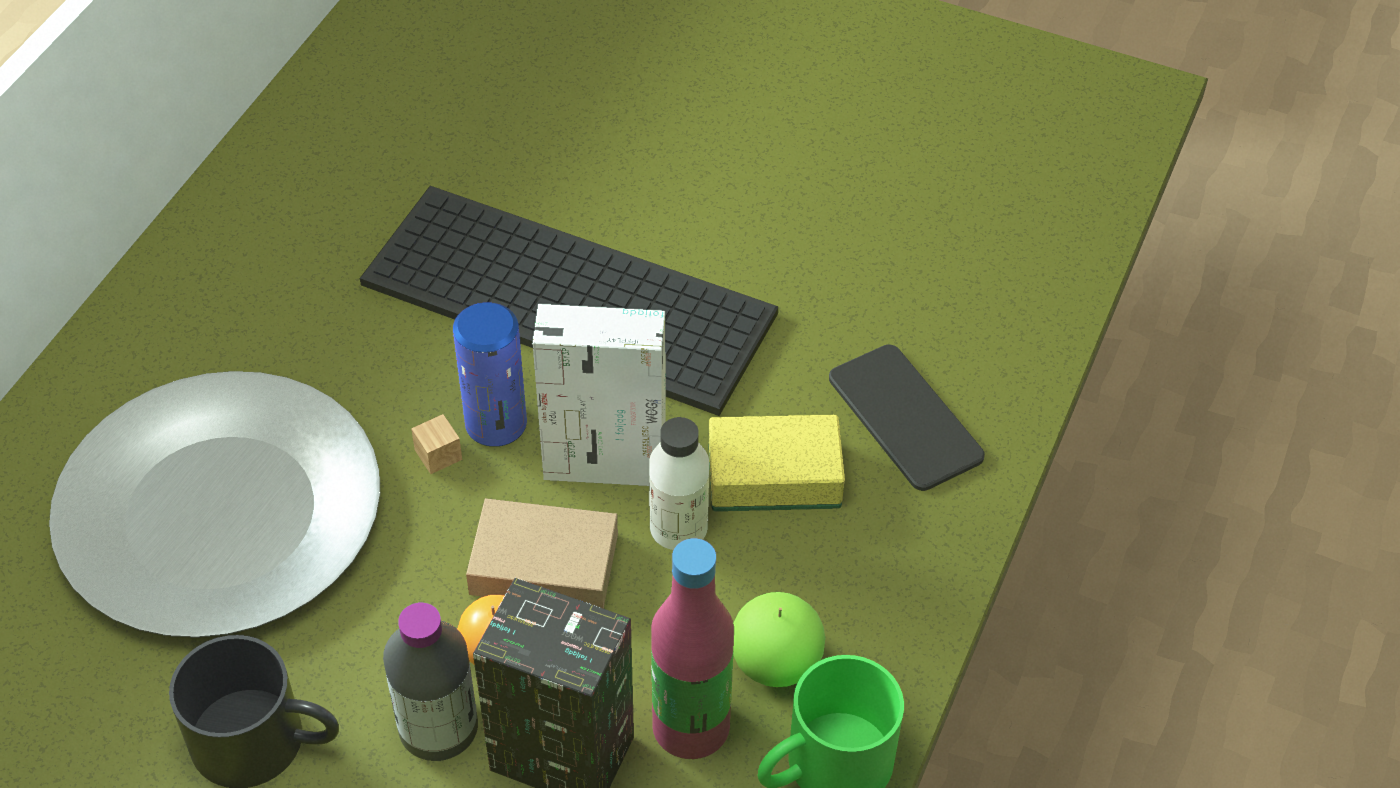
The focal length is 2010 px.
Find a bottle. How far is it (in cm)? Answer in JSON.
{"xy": [692, 658], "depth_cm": 142.8}
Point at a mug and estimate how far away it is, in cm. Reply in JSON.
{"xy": [235, 701], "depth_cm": 156.1}
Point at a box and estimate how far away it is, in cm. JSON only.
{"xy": [599, 392], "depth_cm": 160.5}
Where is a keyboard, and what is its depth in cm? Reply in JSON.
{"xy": [568, 269], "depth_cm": 183.0}
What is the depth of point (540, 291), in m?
1.81
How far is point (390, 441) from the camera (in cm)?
172.6
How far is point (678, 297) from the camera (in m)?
1.81
